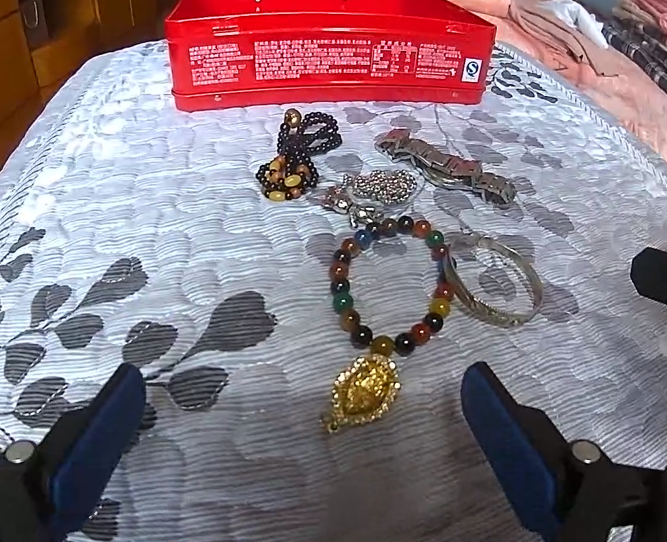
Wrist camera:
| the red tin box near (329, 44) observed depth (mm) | 246 |
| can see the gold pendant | Yes. |
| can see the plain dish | No. |
